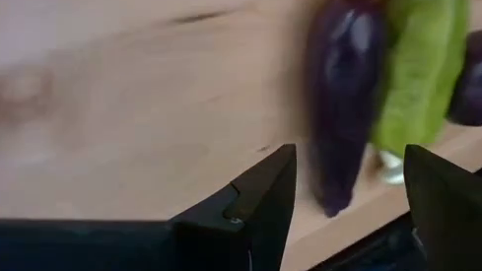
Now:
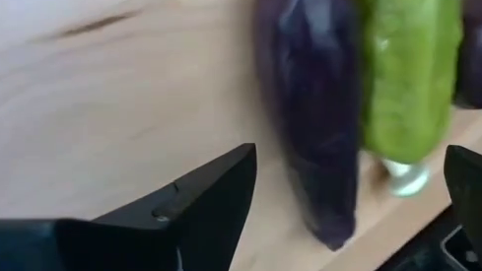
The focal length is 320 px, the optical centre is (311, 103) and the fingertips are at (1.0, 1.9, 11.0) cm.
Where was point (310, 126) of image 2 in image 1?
[337, 118]
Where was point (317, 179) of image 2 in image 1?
[331, 158]
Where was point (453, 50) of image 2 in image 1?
[453, 78]
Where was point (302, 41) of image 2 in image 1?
[345, 55]
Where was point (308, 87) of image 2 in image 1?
[341, 90]
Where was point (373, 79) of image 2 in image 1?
[388, 90]
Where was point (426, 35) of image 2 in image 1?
[434, 64]
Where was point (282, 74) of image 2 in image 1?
[324, 78]
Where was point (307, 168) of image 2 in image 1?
[325, 148]
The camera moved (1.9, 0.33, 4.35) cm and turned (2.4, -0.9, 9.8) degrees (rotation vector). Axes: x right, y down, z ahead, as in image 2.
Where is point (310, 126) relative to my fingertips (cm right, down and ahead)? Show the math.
Match in image 1: (337, 118)
Lens distortion: small
Without the rotation = (337, 118) rotated by (-2.4, 0.9, -9.8) degrees = (345, 126)
Shift in x = 345 - 310 = 35 px
Pixels from centre = 345 - 311 = 34 px
Depth = (focal length × move right - pixels from centre × move ahead) / shift = (320 × 1.9 - 34 × 4.35) / 35 = (608 - 147.9) / 35 = 460.1 / 35 = 13.1 cm
Right of the camera = (x - centre x) × depth / focal length = (310 - 311) × 13.1 / 320 = 0.0 cm
Down from the camera = (y - centre y) × depth / focal length = (126 - 103) × 13.1 / 320 = 0.9 cm
Offset = (right, down, depth) - fingertips = (0.0, 0.9, 13.1) - (1.0, 1.9, 11.0) = (-1.0, -1.0, 2.1) cm
Between the fingers? no
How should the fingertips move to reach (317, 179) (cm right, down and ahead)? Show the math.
Match in image 1: (331, 158)
Lens distortion: small
Without the rotation = (331, 158) rotated by (-2.4, 0.9, -9.8) degrees = (347, 167)
Shift in x = 347 - 317 = 30 px
Pixels from centre = 347 - 311 = 36 px
Depth = (focal length × move right - pixels from centre × move ahead) / shift = (320 × 1.9 - 36 × 4.35) / 30 = (608 - 156.6) / 30 = 451.4 / 30 = 15.0 cm
Right of the camera = (x - centre x) × depth / focal length = (317 - 311) × 15.0 / 320 = 0.3 cm
Down from the camera = (y - centre y) × depth / focal length = (179 - 103) × 15.0 / 320 = 3.6 cm
Offset = (right, down, depth) - fingertips = (0.3, 3.6, 15.0) - (1.0, 1.9, 11.0) = (-0.7, 1.7, 4.0) cm
Between the fingers? no
